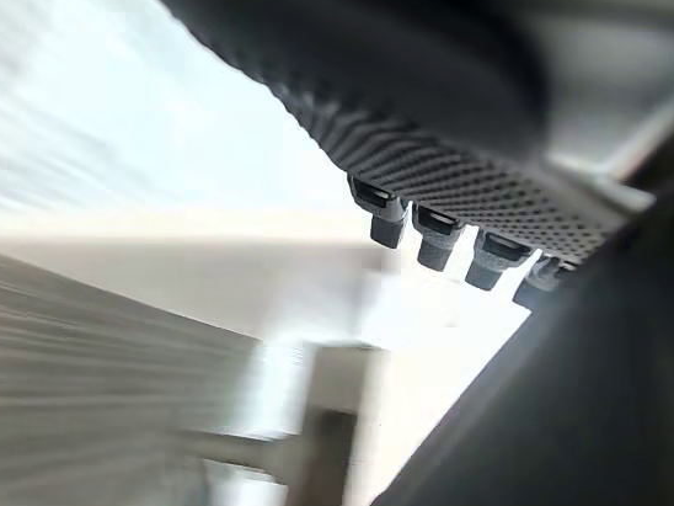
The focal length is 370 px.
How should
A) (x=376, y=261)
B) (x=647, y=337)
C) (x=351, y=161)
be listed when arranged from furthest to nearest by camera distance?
(x=376, y=261), (x=351, y=161), (x=647, y=337)

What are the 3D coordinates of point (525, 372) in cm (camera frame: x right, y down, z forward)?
(2.4, 1.5, 4.5)

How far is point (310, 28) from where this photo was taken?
1.91 inches

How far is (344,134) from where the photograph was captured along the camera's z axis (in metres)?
0.071

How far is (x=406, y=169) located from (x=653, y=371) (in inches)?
1.96

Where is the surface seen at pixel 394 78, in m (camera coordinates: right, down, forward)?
(0.008, -0.024, 0.050)

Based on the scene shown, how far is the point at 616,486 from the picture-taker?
0.032 metres

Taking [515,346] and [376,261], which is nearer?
[515,346]

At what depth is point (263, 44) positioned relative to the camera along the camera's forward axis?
53 millimetres

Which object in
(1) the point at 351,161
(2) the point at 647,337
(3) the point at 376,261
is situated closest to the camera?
(2) the point at 647,337

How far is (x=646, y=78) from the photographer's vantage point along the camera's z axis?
0.039 m

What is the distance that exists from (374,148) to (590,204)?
3.9 cm

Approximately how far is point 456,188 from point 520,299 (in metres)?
0.048

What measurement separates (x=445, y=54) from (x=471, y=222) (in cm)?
4.1

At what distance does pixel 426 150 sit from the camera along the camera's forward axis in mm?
64

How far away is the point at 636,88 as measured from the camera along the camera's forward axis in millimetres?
41

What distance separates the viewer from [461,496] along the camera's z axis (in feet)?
0.143

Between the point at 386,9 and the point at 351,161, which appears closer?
the point at 386,9

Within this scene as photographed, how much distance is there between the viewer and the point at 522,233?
0.081 meters

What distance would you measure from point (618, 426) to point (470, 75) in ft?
0.140

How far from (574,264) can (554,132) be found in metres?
0.043

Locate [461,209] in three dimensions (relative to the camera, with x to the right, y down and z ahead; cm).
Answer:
(2.6, -0.9, 7.5)

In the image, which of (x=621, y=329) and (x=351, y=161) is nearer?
(x=621, y=329)
